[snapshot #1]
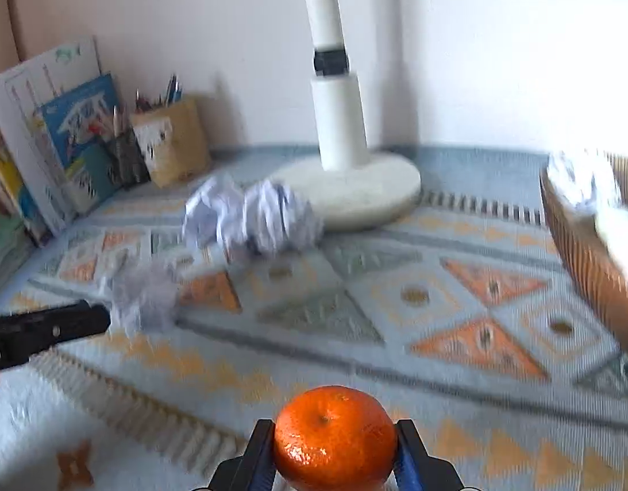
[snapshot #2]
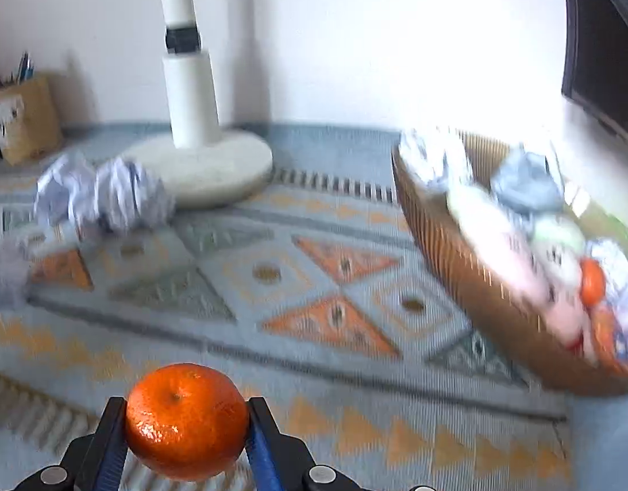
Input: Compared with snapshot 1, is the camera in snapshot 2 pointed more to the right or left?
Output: right
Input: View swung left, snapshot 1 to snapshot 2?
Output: no
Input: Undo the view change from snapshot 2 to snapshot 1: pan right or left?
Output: right
